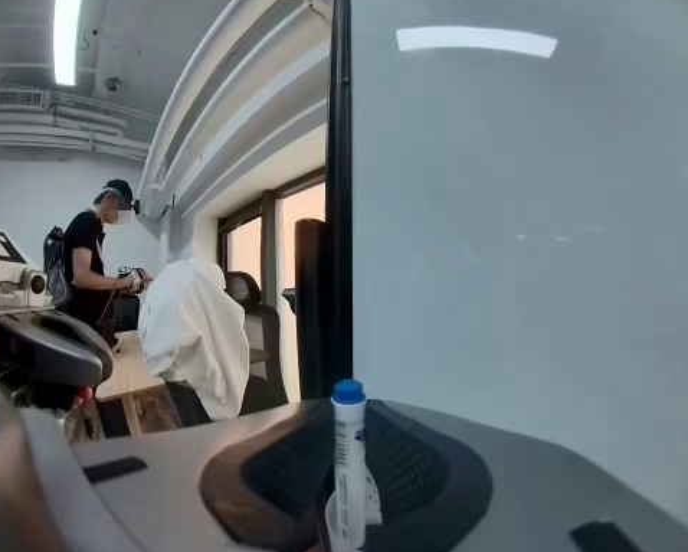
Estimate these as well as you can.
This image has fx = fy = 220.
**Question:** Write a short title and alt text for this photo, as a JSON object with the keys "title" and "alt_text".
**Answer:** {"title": "Robot's View of a Workspace", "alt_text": "A close-up from a gripper camera in a room with a wooden table, office chairs, pipes along the ceiling and a person standing in the background."}

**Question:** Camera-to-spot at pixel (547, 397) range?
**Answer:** Roughly 9.3 centimetres

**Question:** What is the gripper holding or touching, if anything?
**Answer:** It appears to be holding a white marker with a blue cap against its dark textured pad.

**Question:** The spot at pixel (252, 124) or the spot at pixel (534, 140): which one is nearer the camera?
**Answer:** The spot at pixel (534, 140)

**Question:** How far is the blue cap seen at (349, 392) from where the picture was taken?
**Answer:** Roughly 9.7 centimetres

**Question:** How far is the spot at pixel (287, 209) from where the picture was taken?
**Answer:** Roughly 160.4 centimetres

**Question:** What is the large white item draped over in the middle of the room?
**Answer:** It is a piece of cloth or clothing, such as a shirt or jacket.

